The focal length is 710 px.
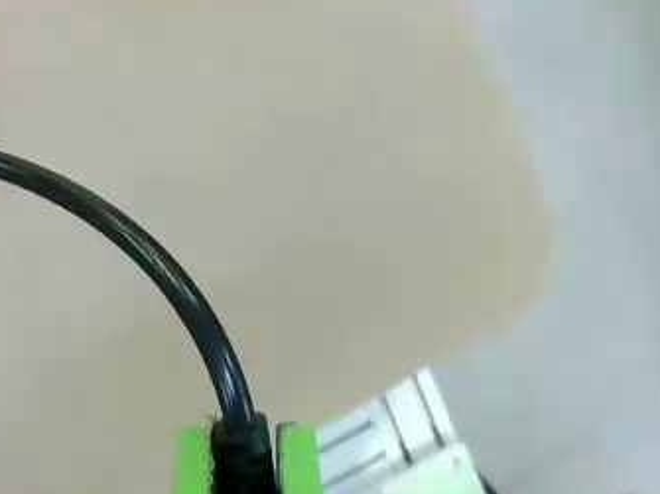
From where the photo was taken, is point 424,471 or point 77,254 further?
point 424,471

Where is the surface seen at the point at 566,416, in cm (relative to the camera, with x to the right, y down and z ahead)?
(53.1, 36.6, 150.3)

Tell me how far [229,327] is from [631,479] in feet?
5.044

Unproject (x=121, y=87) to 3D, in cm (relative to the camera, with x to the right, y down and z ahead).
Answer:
(-10.3, -8.1, 34.2)

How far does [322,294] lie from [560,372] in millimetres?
1242

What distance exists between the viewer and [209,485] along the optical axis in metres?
0.123

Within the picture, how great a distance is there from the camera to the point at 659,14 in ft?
4.900

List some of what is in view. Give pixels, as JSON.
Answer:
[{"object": "cable", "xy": [73, 193]}]

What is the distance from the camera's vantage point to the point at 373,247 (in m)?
0.385

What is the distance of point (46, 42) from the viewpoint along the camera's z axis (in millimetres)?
329

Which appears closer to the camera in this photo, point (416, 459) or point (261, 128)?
point (261, 128)

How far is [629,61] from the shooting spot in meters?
1.476

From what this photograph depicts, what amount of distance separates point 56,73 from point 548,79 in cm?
126.8

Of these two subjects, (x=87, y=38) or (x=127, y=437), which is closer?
(x=87, y=38)

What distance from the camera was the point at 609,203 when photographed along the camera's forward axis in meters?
1.486

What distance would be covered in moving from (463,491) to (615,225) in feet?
3.593

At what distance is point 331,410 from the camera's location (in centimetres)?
38.7

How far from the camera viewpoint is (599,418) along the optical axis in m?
1.530
